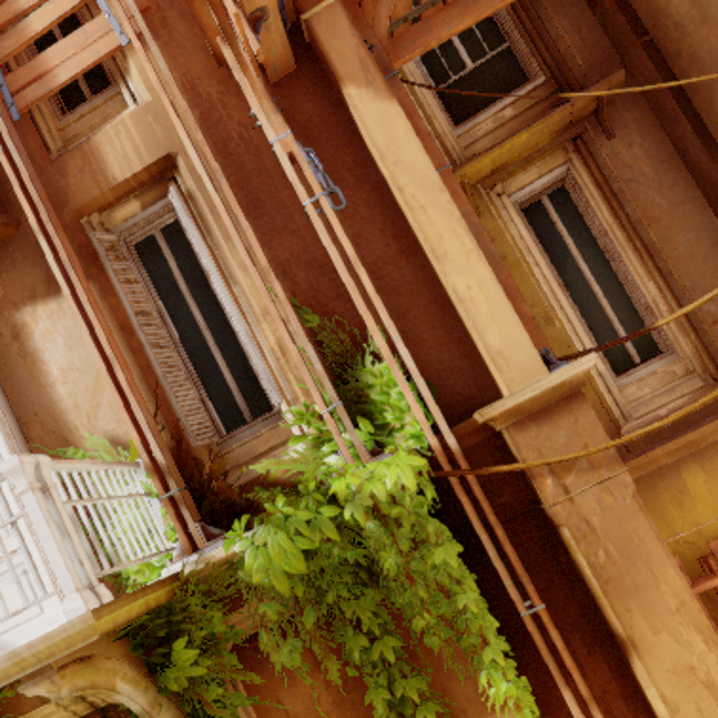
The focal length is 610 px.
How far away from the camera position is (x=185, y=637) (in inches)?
183

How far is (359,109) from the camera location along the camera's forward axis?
5.72 m

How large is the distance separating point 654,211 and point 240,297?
4.61 meters

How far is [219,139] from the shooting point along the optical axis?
612 cm

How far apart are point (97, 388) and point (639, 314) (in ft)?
19.9

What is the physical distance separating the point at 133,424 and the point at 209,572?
1.53 meters

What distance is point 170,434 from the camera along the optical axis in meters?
5.65

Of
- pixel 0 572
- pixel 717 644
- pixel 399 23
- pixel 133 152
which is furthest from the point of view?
pixel 399 23

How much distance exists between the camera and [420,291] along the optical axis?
5681 mm

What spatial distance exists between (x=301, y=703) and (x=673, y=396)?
16.9 feet

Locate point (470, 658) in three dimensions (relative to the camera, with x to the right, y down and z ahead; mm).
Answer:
(844, 2289, 4420)

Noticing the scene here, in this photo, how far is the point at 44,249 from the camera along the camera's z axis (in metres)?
5.73

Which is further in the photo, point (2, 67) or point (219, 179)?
point (2, 67)

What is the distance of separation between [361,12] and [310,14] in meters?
0.56

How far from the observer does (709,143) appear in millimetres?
6951

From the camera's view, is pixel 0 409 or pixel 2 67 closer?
pixel 0 409

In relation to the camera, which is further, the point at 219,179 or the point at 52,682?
the point at 219,179

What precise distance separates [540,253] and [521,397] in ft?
10.5

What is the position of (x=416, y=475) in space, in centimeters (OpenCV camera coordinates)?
(44, 94, 473)

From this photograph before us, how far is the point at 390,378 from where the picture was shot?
5355 mm

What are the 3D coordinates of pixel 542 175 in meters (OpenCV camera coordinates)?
(2.11, -2.07, 7.71)

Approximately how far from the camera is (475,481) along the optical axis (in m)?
4.99

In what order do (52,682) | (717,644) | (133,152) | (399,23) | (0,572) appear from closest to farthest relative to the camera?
1. (52,682)
2. (717,644)
3. (0,572)
4. (133,152)
5. (399,23)
